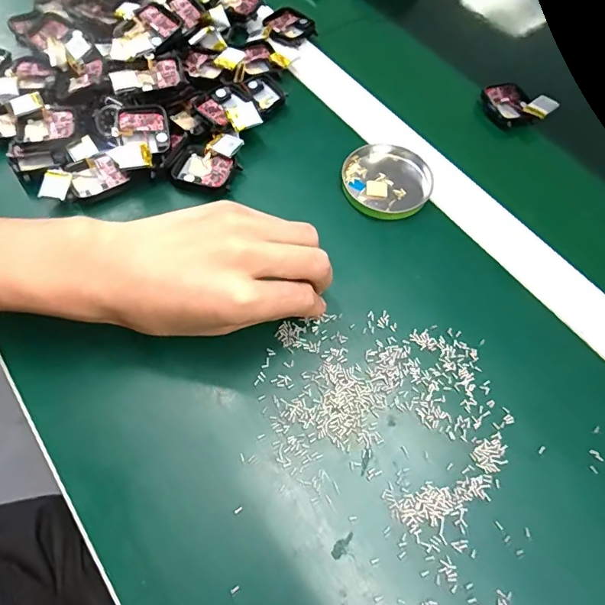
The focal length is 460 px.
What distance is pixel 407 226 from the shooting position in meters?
0.328

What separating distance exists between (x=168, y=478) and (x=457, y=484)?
0.155 meters

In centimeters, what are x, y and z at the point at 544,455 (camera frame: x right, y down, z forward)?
(13.5, 8.6, 25.5)

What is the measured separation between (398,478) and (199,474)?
0.107 meters

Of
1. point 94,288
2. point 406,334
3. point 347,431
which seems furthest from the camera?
point 406,334

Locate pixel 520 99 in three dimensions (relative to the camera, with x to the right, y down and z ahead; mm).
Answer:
(191, -177, 399)

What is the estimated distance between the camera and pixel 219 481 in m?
0.244

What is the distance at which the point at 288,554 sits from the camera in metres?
0.229

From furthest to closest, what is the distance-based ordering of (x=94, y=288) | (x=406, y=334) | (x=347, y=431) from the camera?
(x=406, y=334) > (x=347, y=431) > (x=94, y=288)

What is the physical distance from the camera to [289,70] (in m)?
0.393

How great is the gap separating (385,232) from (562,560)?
0.709ft

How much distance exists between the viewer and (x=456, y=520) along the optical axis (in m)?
0.238

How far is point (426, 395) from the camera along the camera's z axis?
0.883ft

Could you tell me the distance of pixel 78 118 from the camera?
0.343 meters

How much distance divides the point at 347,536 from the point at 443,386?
0.100 m

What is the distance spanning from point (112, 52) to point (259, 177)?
15.6cm

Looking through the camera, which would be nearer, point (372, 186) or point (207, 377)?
point (207, 377)

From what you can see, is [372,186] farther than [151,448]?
Yes

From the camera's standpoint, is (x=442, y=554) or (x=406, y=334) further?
(x=406, y=334)

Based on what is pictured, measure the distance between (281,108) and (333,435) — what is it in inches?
10.40

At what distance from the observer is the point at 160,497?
240mm

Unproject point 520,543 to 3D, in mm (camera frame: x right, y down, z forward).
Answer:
(112, 124, 235)

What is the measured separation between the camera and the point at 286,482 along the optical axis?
24.5cm
